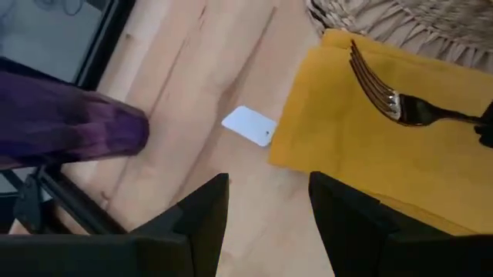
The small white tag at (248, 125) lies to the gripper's left.
